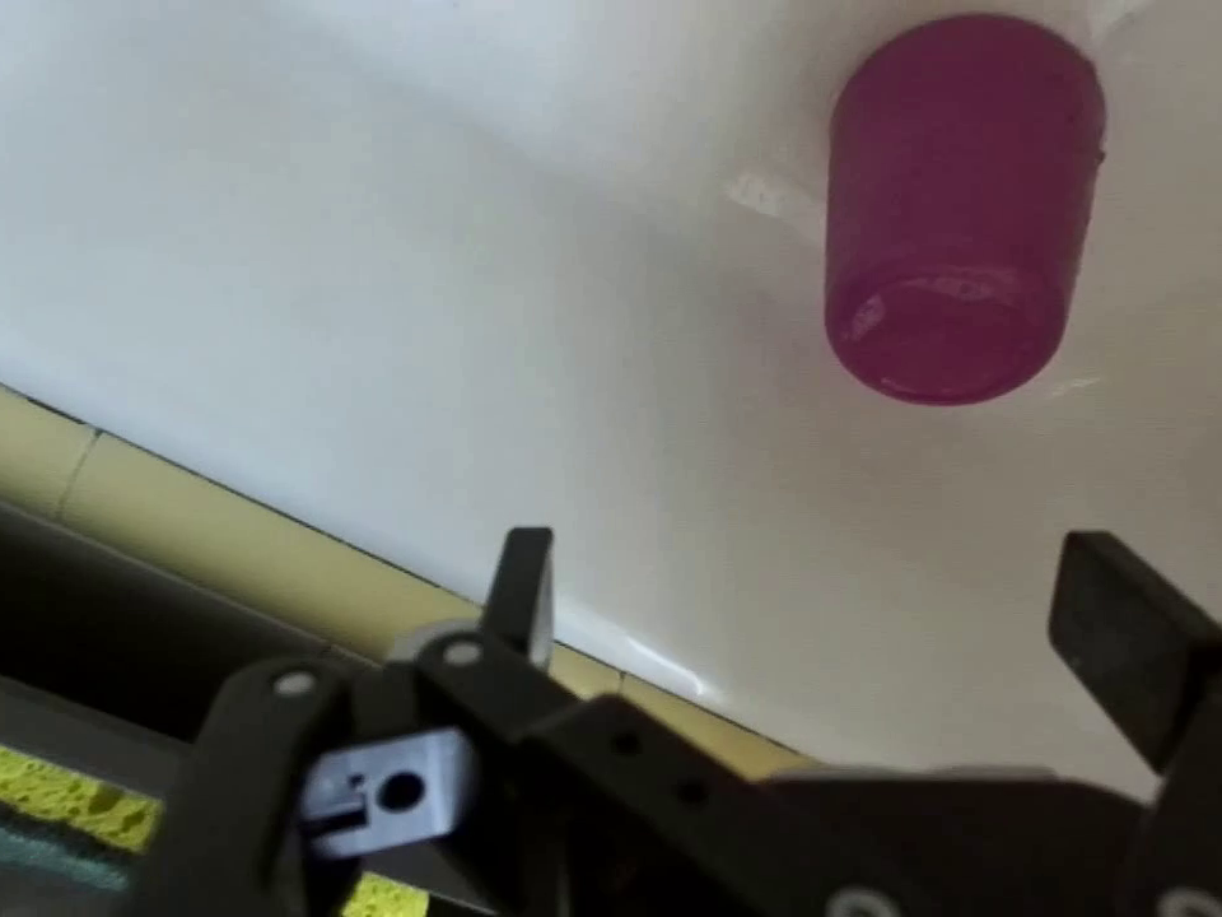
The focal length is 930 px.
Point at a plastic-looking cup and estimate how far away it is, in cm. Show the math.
Position in the image: (969, 106)
Edges: (829, 203), (1089, 215)
Apparent size = sqrt((1089 - 829)^2 + (215 - 203)^2) = 260 px
True size ≈ 6.3 cm
Distance = focal length * true size / apparent size = 930 * 6.3 / 260 = 22.5 cm
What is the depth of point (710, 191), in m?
0.302
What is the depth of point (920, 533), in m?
0.317
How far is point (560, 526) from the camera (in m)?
0.265
